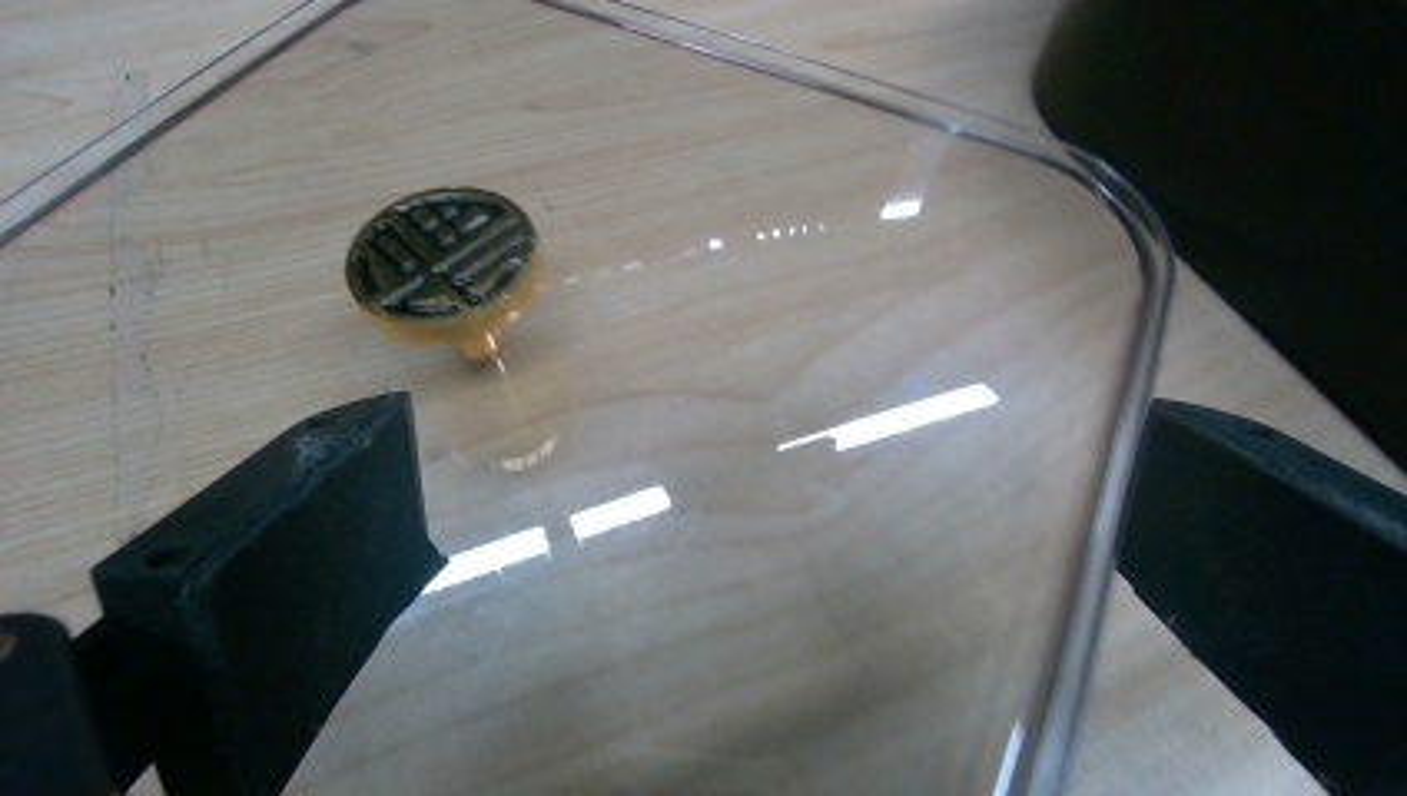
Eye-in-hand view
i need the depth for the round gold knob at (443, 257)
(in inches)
4.9 inches
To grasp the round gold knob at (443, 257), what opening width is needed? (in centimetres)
3.3 centimetres
